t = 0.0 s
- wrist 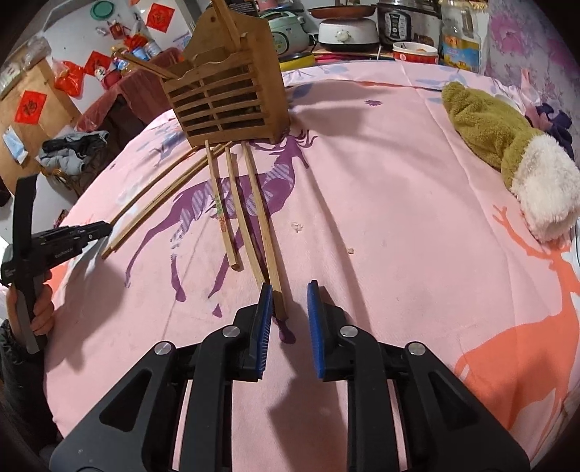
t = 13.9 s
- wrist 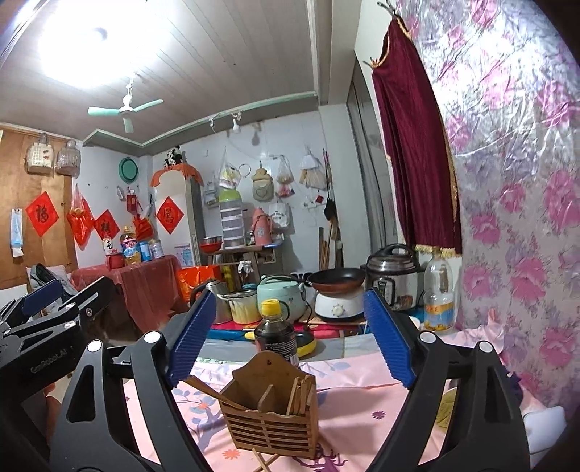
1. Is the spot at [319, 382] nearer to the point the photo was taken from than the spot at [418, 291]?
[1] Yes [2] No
[1] Yes
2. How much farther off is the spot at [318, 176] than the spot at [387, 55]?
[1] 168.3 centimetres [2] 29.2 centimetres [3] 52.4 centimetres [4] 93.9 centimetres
[1] 168.3 centimetres
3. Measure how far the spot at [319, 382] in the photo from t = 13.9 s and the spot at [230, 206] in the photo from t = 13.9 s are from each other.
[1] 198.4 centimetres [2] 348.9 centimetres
[1] 198.4 centimetres
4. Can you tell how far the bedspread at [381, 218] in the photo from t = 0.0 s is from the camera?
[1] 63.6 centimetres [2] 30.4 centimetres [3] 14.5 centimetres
[3] 14.5 centimetres
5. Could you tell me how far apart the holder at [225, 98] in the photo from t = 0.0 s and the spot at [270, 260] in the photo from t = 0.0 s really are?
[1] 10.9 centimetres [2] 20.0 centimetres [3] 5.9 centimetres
[2] 20.0 centimetres
